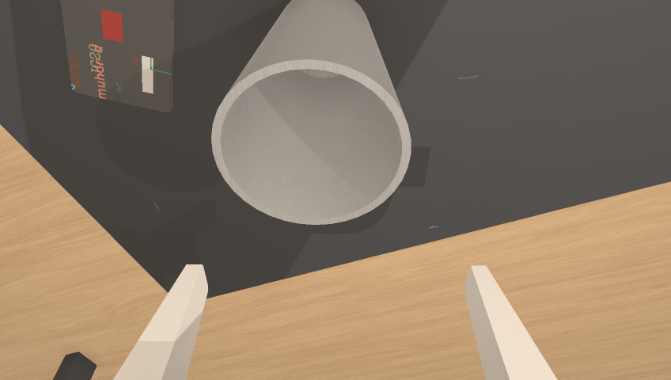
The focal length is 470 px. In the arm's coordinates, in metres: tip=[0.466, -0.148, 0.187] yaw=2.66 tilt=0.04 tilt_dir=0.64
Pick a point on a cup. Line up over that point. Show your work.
Cup: at (313, 119)
Going straight down, the gripper lands at: (342, 67)
Error right in the image ≈ -0.013 m
Error up in the image ≈ -0.010 m
Image right, in the arm's axes = (cos(yaw), sin(yaw)) = (cos(2.66), sin(2.66)) = (-0.886, 0.463)
Image up, in the arm's axes = (-sin(yaw), cos(yaw)) = (-0.463, -0.886)
Move = error right × image right + error up × image up = -0.013 × (-0.886, 0.463) + (-0.010) × (-0.463, -0.886) = (0.016, 0.003) m
Target = tip + move = (0.466, -0.148) + (0.016, 0.003) = (0.482, -0.145) m
Length of the move = √(0.016² + 0.003²) = 0.016 m
Lined up before the move (within 0.02 m)? 0.016 < 0.02, so yes
